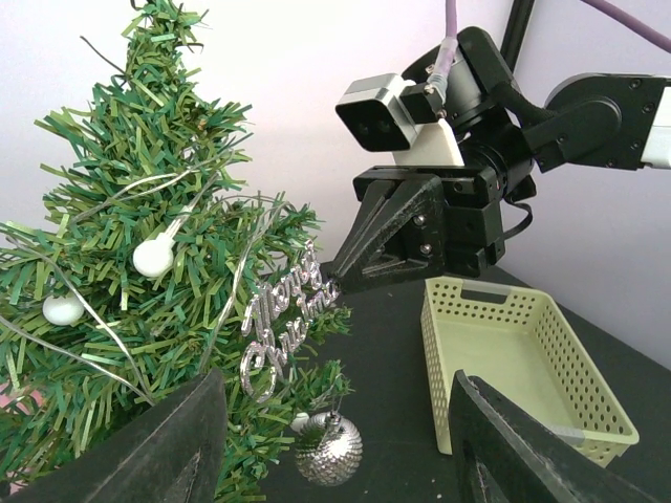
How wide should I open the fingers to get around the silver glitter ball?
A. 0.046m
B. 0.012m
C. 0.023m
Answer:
A. 0.046m
